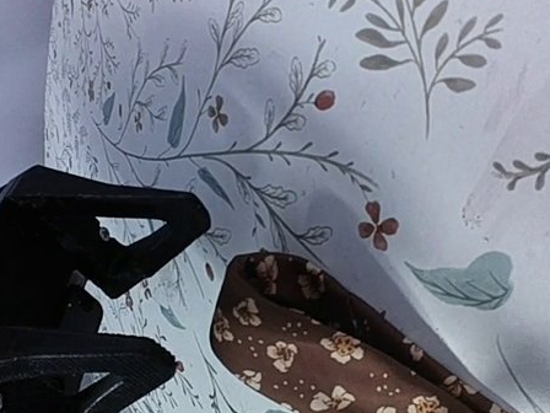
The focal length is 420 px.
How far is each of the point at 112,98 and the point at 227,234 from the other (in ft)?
0.51

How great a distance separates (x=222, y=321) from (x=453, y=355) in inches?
2.51

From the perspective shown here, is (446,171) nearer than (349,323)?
Yes

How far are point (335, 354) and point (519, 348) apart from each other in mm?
46

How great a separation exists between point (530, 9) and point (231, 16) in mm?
107

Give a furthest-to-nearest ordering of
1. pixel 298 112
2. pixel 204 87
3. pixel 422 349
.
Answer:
pixel 204 87
pixel 298 112
pixel 422 349

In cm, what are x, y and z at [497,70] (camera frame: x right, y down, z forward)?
(4.6, -2.9, 7.6)

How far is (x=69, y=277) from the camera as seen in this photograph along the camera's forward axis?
0.16m

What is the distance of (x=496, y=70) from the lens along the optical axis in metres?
0.08

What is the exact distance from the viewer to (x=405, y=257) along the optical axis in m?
0.10

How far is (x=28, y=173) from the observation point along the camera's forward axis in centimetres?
14.5

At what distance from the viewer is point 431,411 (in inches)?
3.49

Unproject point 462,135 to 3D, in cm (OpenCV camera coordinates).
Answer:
(4.1, -1.6, 8.6)

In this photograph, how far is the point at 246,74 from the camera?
14.4cm

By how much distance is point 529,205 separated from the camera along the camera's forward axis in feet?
0.25

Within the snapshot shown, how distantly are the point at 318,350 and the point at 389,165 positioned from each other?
51mm

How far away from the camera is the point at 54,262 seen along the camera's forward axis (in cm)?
15.5

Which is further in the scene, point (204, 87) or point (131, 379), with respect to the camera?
point (204, 87)

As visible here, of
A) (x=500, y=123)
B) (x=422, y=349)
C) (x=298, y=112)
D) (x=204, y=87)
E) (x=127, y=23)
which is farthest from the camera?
(x=127, y=23)

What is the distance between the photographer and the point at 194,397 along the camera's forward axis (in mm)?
222

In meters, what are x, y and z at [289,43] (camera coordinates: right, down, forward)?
(0.004, -0.051, 0.125)

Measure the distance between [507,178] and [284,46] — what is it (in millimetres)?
80

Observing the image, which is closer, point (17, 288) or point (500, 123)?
point (500, 123)
